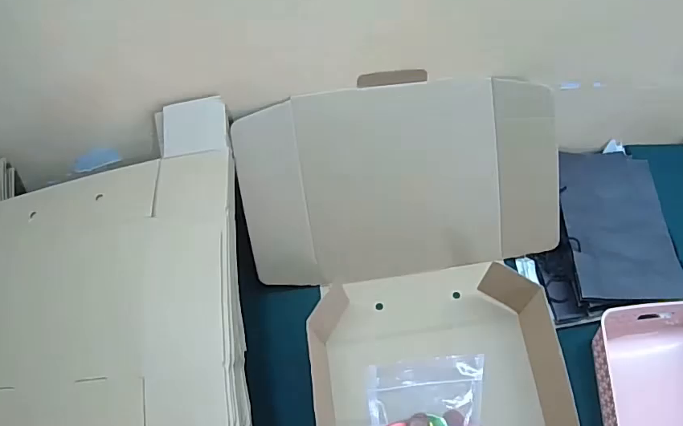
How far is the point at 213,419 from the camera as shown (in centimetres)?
45.7

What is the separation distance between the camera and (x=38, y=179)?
76.0cm

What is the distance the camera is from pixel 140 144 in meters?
0.753

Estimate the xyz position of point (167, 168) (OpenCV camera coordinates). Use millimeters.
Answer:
(-237, -65, 639)

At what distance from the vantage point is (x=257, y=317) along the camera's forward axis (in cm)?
73.2

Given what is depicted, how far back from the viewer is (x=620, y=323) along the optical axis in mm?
622

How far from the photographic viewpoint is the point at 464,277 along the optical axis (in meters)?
0.750

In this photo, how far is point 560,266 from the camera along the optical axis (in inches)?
28.17

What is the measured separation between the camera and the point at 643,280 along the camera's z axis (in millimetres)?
678

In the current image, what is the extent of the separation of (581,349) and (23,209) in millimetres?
878

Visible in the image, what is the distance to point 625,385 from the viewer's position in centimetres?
60.2

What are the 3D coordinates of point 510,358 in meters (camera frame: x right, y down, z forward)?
(0.255, 0.219, 0.692)

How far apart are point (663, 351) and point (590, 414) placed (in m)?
0.161

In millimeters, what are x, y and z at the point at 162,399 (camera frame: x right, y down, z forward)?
(-194, 189, 468)
